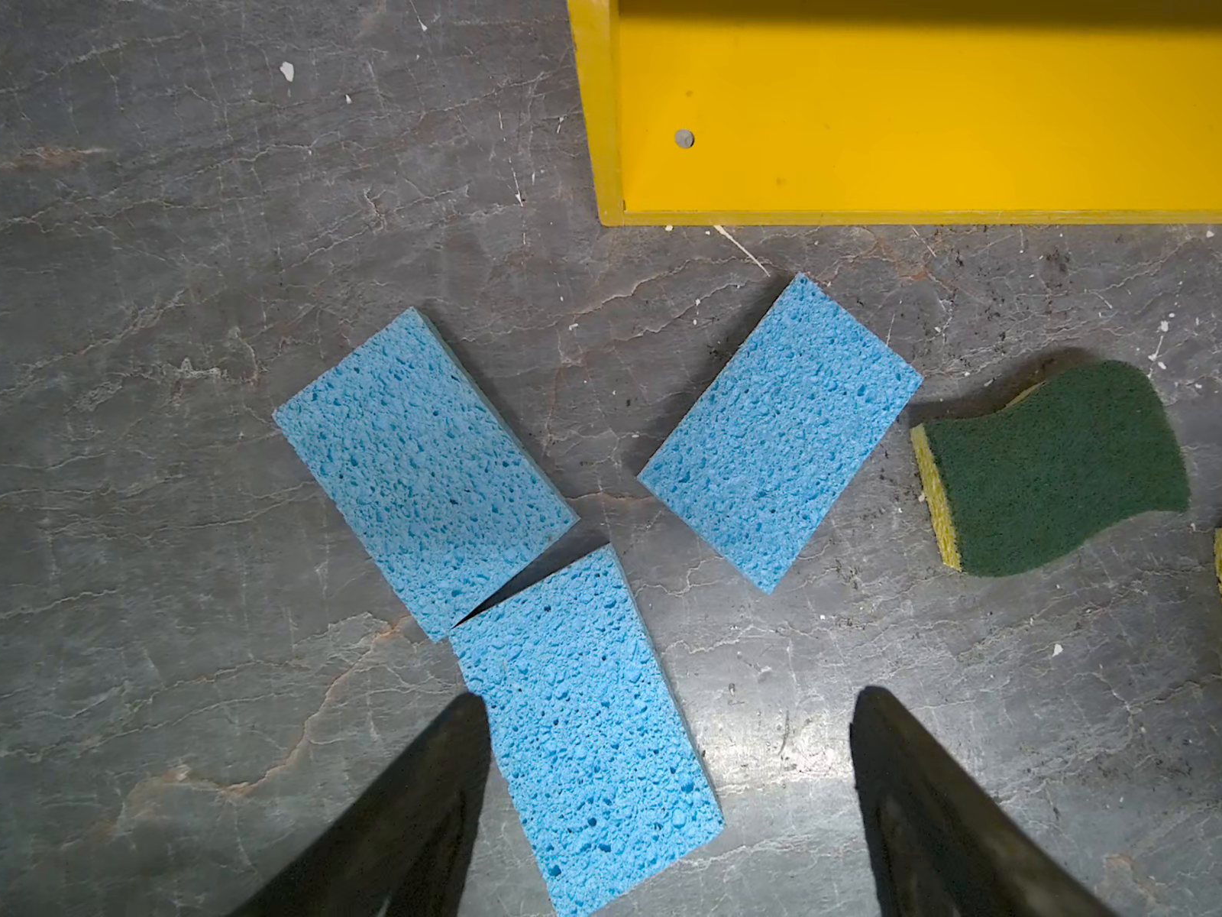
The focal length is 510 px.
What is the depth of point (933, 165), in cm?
26.2
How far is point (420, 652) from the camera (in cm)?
22.8
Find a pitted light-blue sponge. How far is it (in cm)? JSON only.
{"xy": [452, 507], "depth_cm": 22.3}
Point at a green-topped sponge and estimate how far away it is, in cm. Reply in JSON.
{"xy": [1037, 472], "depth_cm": 22.9}
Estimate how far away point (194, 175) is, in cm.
25.2
